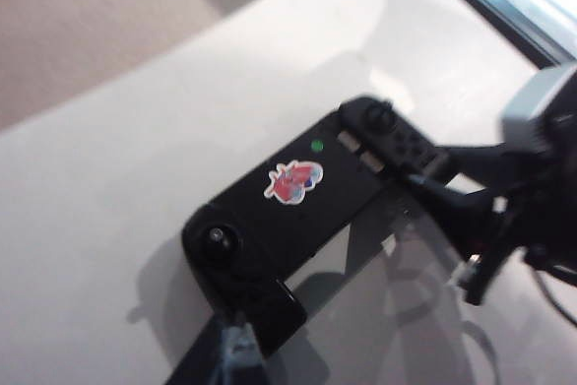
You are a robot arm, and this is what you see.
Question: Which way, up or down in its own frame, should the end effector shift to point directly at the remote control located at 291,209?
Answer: Down

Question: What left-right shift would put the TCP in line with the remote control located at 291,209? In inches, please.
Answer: Right by 0.9 in

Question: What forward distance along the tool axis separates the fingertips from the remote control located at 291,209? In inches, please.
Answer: 8.2 in

